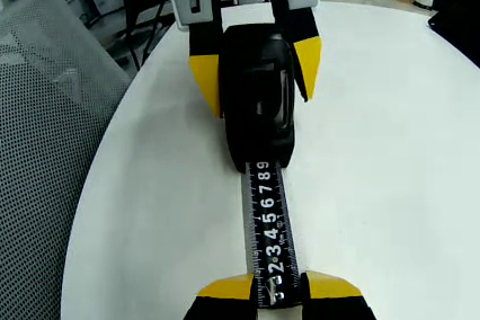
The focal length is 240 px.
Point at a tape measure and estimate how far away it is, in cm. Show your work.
Pixel: (272, 252)
Opposite edges: (248, 238), (291, 231)
Apparent span = √((291 − 248)² + (238 − 231)²) = 44 px
Physical span ≈ 2.4 cm
Distance = focal length × physical span ÷ apparent span = 240 × 2.4 ÷ 44 = 13.1 cm
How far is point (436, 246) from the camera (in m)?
0.12
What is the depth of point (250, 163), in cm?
15.6
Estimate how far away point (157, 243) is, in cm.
13.6
